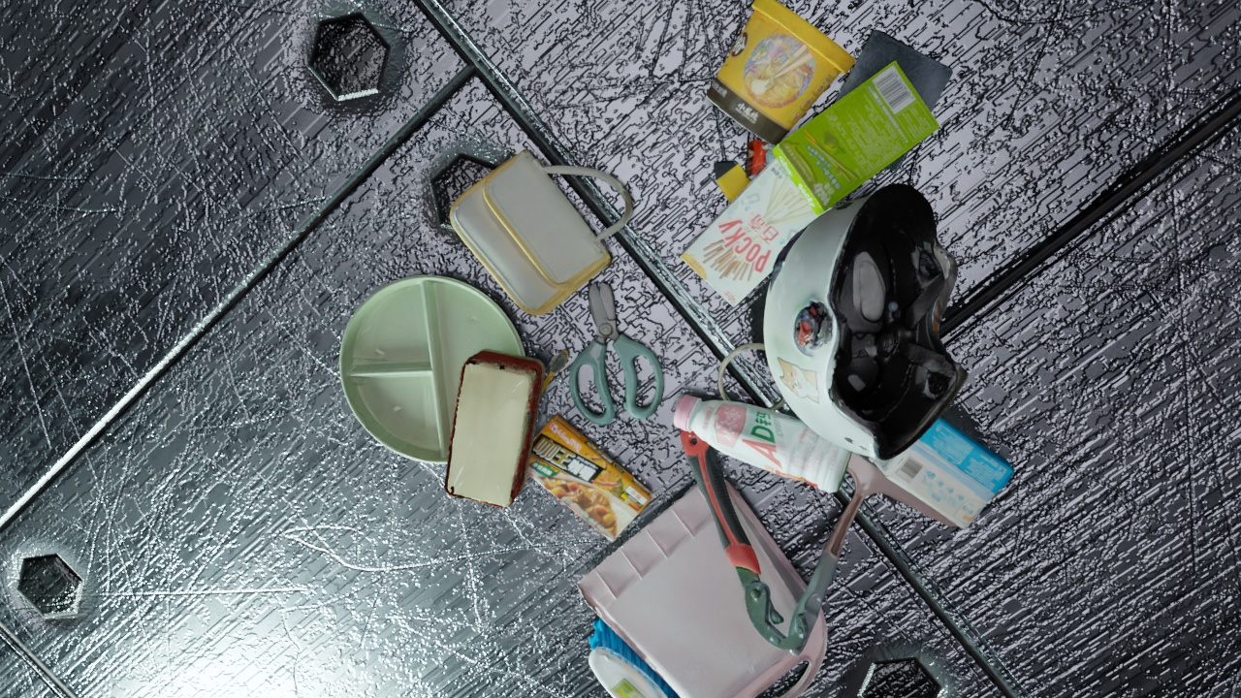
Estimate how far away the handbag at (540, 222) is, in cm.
99.5
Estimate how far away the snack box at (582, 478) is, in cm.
107.0
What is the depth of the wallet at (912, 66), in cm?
94.7
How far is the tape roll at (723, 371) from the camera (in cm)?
102.8
